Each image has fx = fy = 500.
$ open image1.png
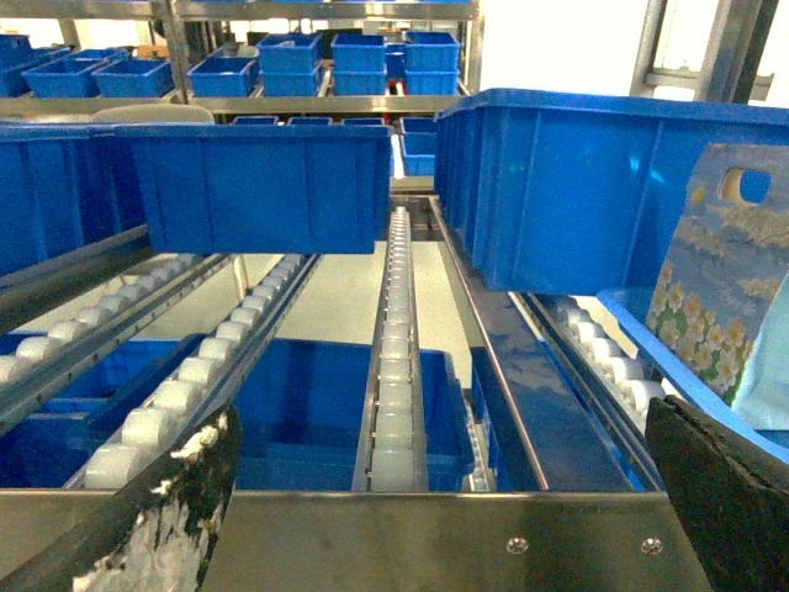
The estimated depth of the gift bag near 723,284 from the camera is 297 millimetres.
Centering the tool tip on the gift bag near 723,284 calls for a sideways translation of 181 millimetres to the right.
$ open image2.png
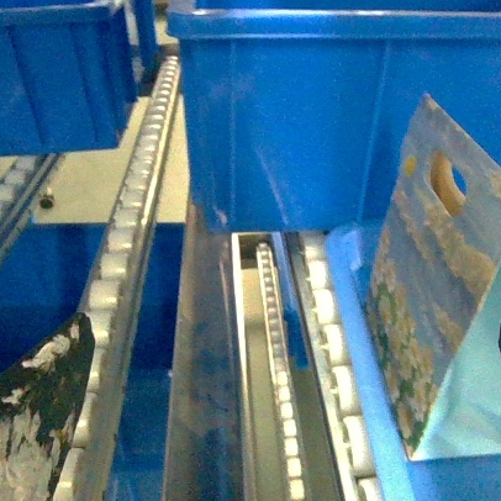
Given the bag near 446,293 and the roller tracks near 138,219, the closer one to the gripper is the bag.
